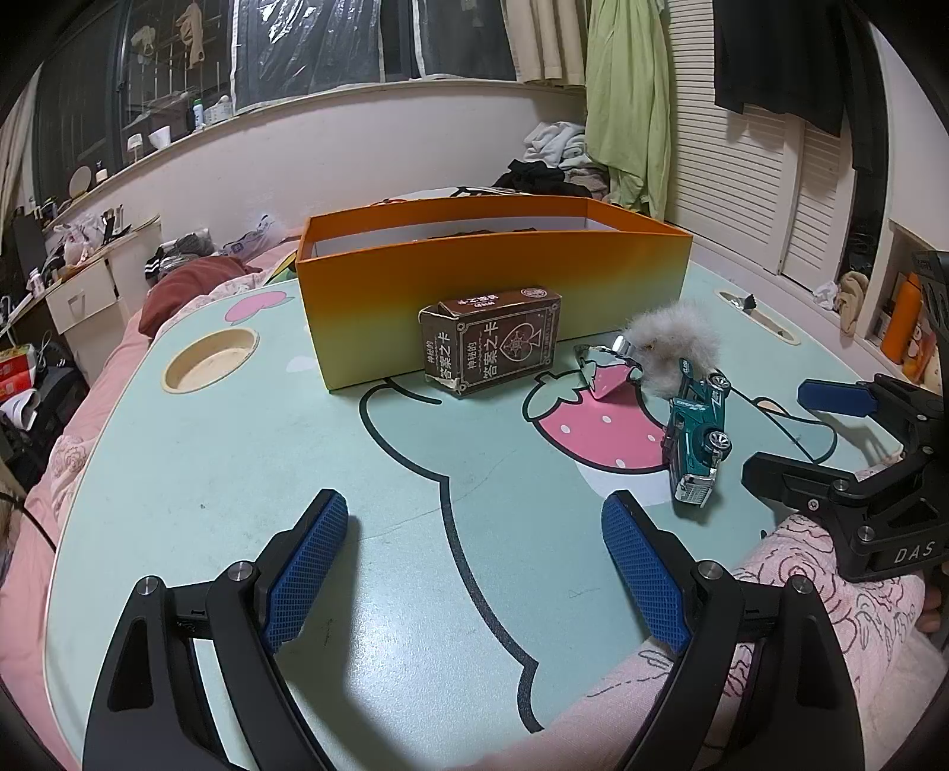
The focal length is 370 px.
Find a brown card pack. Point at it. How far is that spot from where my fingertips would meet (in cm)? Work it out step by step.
Where the fingertips would meet: pixel (472, 499), depth ≈ 13.1 cm
Brown card pack: pixel (493, 350), depth ≈ 15.9 cm
Ahead = object depth − fingertip depth = 15.9 − 13.1 = 2.8 cm
Right of the fingertips ≈ 0.9 cm
Down from the fingertips ≈ -5.8 cm
Total distance = √(ahead² + right² + down²) = √(2.8² + 0.9² + (-5.8)²) = 6.5 cm
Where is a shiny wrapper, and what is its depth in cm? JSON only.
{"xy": [599, 362], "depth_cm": 16.3}
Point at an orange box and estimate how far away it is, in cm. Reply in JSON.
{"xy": [395, 272], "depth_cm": 14.0}
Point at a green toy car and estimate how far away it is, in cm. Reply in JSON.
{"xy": [697, 433], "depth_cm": 11.4}
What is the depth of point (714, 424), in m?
0.113
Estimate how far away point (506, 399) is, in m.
0.166
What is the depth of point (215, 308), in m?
0.259
